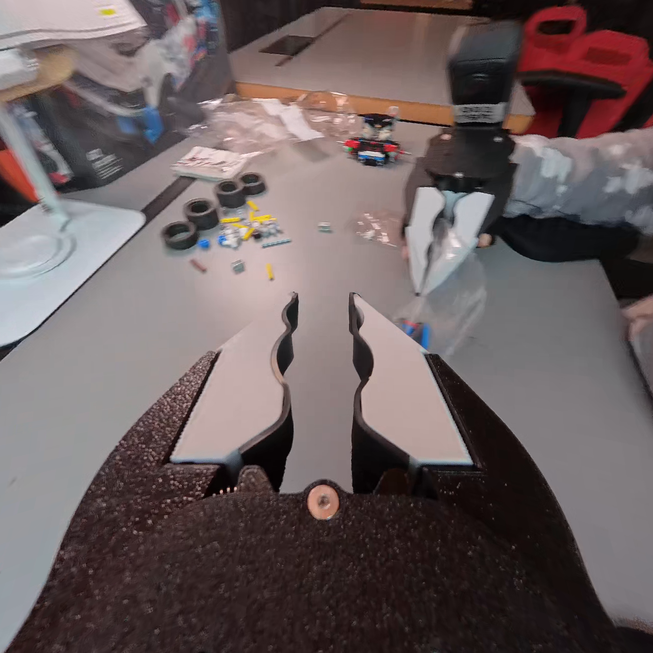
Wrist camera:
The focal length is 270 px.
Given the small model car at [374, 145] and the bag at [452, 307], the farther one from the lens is the small model car.
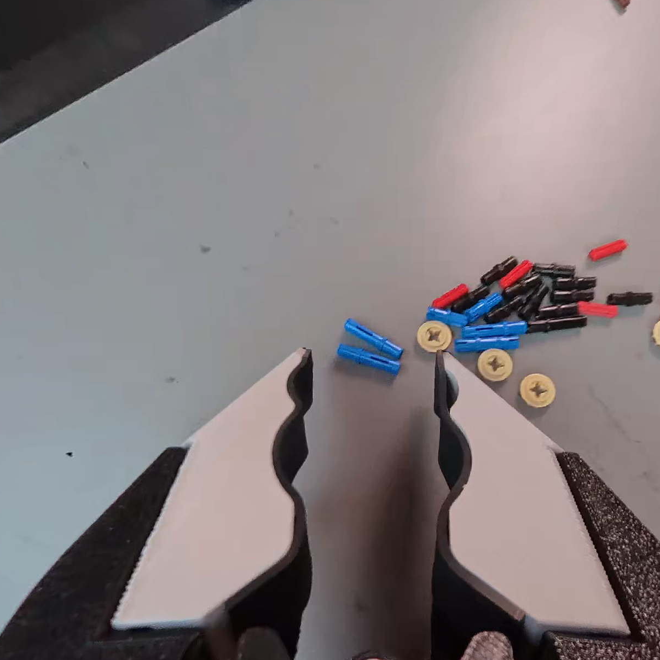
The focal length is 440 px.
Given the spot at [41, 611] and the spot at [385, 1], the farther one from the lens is the spot at [385, 1].
